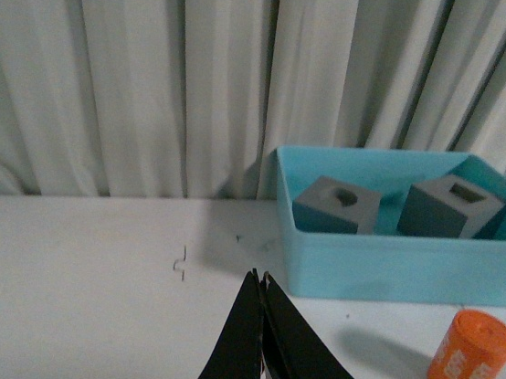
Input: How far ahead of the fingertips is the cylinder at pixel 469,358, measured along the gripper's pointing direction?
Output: 12.0 centimeters.
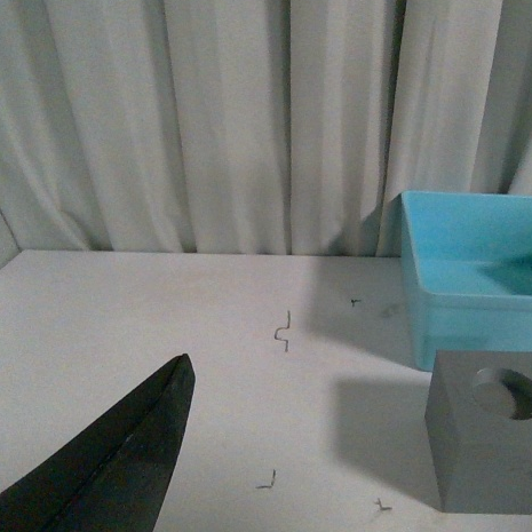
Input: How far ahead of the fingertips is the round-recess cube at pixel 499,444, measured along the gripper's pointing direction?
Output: 12.0 centimeters.
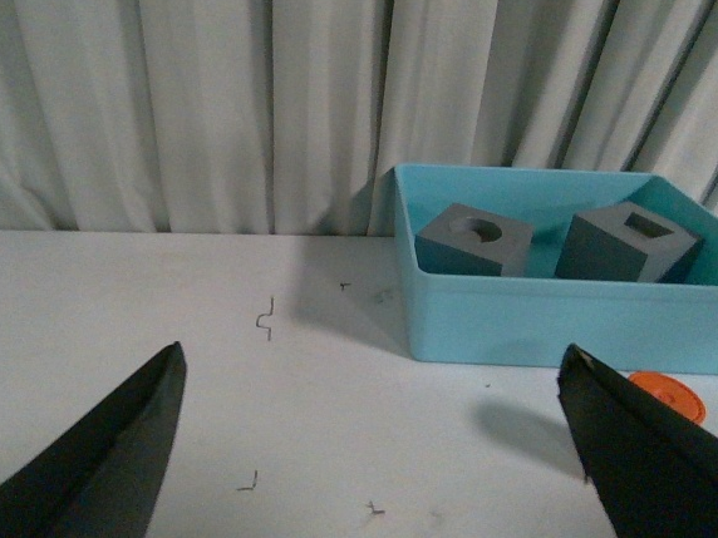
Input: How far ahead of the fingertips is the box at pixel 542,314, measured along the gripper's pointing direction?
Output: 25.7 centimeters.
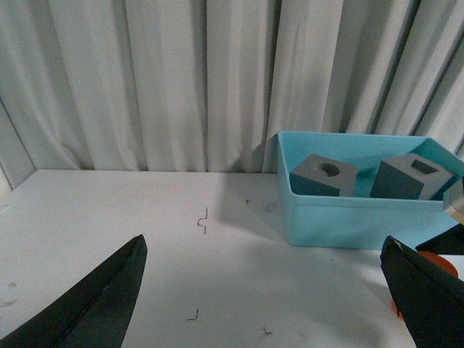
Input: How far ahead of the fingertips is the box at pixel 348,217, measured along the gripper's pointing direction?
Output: 25.7 centimeters.
